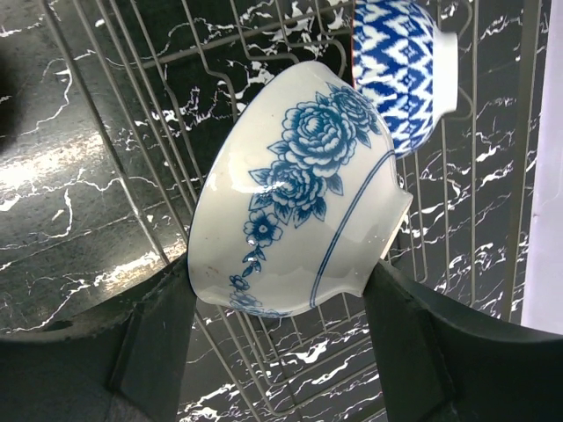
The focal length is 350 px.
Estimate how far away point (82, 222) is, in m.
0.265
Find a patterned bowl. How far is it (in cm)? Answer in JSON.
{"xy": [302, 207], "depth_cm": 10.8}
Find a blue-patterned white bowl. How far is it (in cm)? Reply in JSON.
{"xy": [405, 61], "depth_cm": 19.2}
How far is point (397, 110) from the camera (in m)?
0.202
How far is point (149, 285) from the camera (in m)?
0.105
